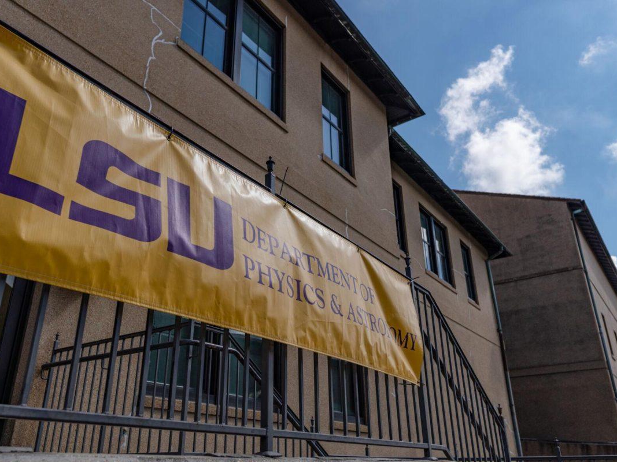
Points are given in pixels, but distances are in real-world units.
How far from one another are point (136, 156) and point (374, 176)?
7578 mm

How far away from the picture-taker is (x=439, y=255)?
45.8 ft

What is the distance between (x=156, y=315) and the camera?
18.5 ft

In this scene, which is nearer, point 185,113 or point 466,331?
point 185,113

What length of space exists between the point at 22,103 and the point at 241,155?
173 inches

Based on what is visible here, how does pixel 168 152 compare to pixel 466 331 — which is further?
pixel 466 331

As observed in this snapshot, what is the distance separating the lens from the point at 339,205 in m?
8.65

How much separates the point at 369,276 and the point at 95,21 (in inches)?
147

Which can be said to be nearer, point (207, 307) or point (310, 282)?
point (207, 307)

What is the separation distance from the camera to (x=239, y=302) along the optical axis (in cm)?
339

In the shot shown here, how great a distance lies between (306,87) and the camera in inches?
341

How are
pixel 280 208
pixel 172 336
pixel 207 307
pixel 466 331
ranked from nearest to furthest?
pixel 207 307, pixel 280 208, pixel 172 336, pixel 466 331

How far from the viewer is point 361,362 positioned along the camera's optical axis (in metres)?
4.48

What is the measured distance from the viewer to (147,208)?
9.48 ft

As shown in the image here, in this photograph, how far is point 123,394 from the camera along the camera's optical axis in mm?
4833

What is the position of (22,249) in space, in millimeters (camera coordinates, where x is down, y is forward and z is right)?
(79, 2259, -1237)

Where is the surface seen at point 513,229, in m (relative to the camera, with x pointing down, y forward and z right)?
(-0.07, 24.16, 9.25)

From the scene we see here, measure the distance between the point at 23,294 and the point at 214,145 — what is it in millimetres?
2887

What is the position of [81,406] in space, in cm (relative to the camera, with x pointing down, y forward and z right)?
(150, 446, -194)

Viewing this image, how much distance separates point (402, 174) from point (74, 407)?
994 cm

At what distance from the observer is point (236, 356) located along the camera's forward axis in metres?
5.17

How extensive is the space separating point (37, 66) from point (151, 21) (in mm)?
3723

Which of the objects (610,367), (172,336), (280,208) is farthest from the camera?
(610,367)
